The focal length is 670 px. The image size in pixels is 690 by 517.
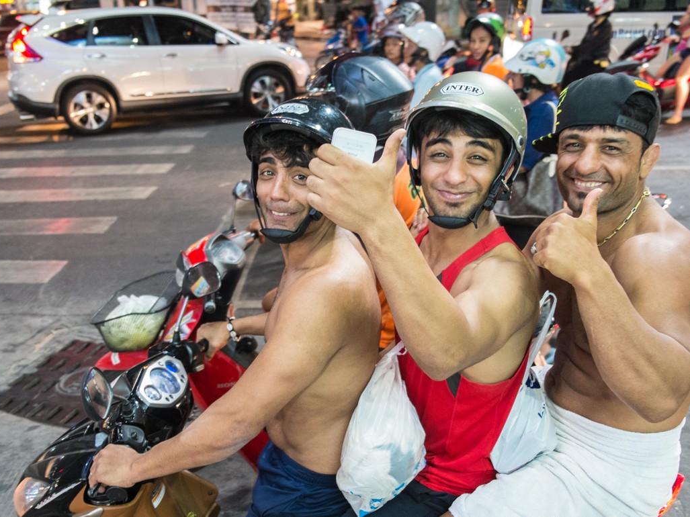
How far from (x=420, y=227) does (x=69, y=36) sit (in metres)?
9.43

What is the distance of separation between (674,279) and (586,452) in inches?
23.0

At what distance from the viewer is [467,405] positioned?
6.29 feet

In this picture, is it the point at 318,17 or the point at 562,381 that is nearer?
the point at 562,381

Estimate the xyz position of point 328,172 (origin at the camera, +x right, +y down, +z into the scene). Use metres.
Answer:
(-0.03, -0.18, 1.42)

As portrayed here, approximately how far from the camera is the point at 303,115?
206 cm

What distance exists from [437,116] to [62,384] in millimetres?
3179

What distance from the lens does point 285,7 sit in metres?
25.5

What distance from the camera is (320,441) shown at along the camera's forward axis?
2.12 metres

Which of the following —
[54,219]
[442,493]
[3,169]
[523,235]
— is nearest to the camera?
[442,493]

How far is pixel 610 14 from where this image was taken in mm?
9534

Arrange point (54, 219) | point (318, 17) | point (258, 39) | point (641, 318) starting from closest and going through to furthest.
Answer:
point (641, 318)
point (54, 219)
point (258, 39)
point (318, 17)

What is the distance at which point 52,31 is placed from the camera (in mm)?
10490

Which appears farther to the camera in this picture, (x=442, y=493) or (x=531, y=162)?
(x=531, y=162)

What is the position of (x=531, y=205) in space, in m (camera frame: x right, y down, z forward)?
(1.17, -0.34, 4.29)

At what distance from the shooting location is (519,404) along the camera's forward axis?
193 cm

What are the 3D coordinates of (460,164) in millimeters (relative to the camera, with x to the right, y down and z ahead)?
(343, -281, 2019)

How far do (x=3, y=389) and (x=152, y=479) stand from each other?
2.49 meters

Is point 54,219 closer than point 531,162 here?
No

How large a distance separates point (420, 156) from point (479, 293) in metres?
0.60

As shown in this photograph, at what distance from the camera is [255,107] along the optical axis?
473 inches

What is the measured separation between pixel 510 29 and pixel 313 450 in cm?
1342

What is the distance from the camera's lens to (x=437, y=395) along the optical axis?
6.46 ft
